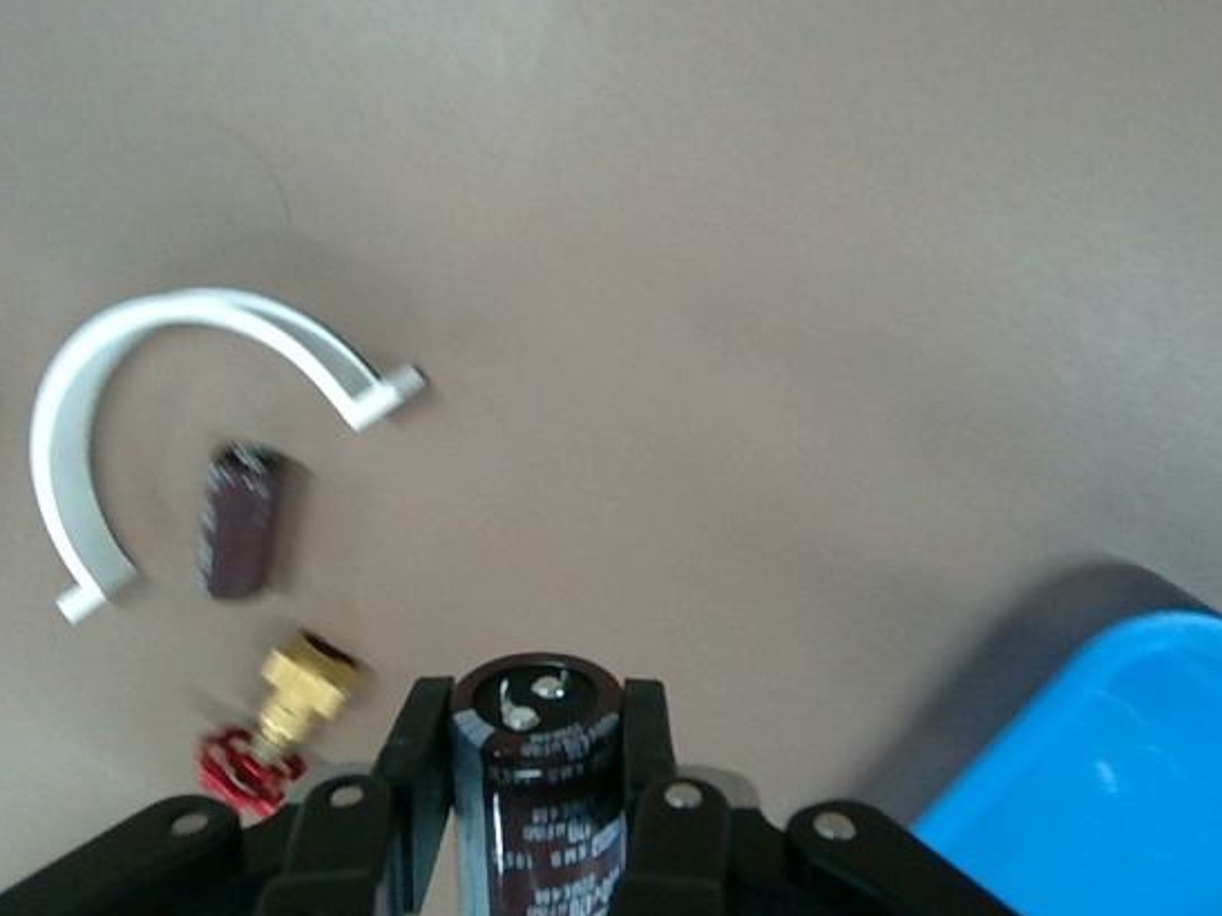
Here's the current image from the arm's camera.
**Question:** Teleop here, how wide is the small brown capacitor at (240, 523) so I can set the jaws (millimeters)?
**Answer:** About 31 mm.

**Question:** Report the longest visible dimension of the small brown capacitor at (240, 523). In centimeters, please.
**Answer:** About 6.6 cm.

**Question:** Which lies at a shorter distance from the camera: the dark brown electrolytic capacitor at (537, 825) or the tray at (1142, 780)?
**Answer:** The dark brown electrolytic capacitor.

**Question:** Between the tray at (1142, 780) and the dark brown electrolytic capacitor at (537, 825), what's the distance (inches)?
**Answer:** About 12.7 in.

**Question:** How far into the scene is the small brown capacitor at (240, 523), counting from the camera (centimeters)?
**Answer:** About 35.3 cm.

